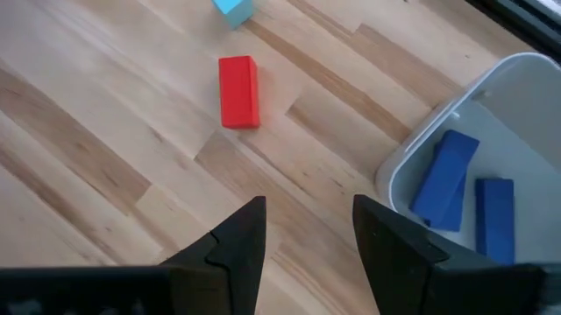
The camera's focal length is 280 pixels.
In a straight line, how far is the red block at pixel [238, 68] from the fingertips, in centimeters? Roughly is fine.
around 18 cm
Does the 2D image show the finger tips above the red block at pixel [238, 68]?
no
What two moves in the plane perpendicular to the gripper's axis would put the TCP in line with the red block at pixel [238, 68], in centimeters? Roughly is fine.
5 cm to the left, 4 cm up
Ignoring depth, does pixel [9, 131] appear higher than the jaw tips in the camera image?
yes
